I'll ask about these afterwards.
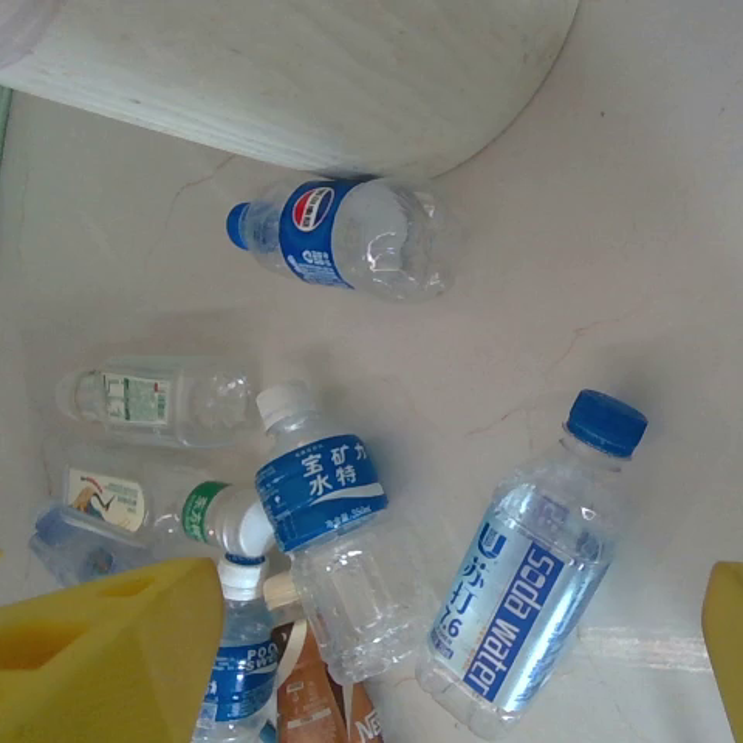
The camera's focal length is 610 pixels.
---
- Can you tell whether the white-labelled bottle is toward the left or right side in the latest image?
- left
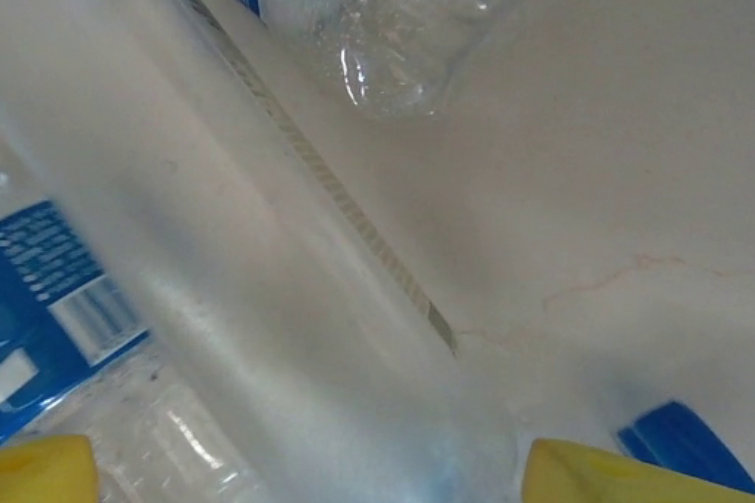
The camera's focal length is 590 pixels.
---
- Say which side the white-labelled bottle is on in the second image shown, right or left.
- left
